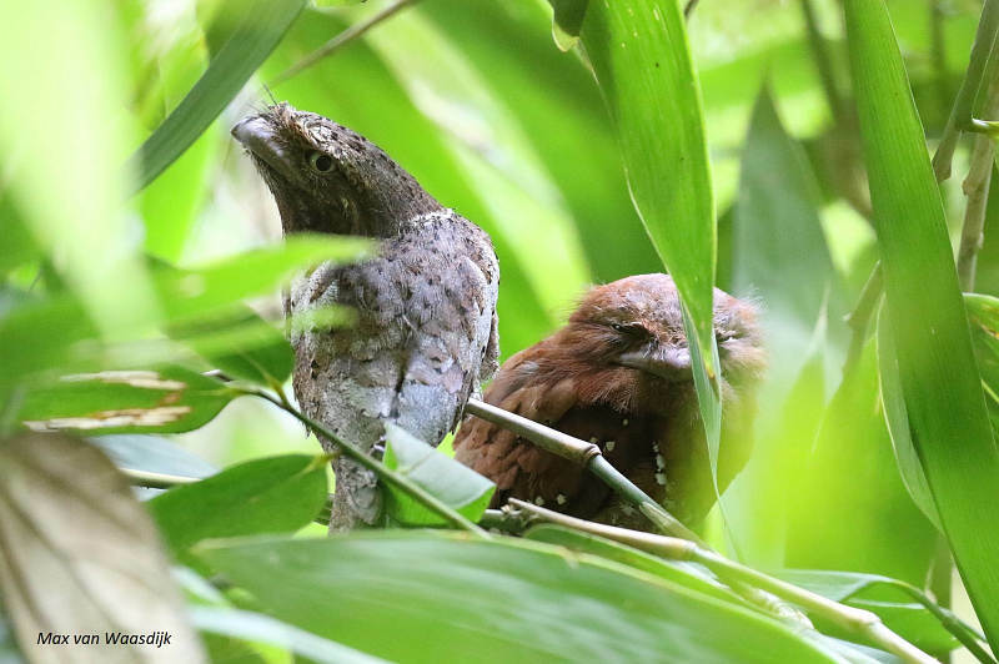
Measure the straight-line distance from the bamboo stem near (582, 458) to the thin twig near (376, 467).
0.124 m.
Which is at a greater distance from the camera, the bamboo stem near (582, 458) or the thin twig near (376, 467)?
The bamboo stem.
